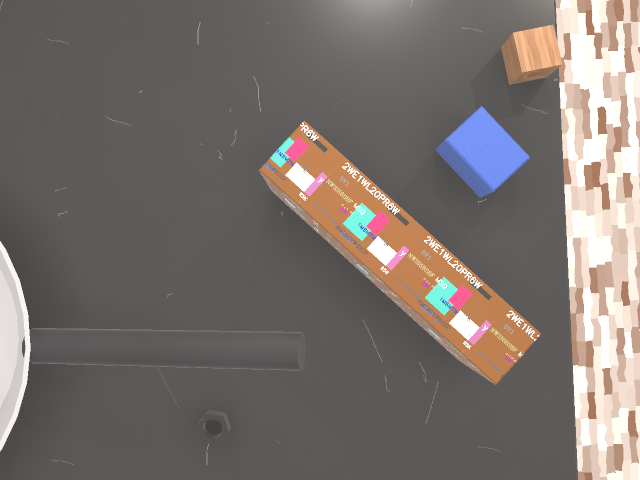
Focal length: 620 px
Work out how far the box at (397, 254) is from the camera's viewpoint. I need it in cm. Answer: 32.7
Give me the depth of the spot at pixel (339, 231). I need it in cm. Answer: 32.8
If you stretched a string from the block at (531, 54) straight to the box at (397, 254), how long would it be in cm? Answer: 17.6
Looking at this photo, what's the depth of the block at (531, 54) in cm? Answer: 40.0
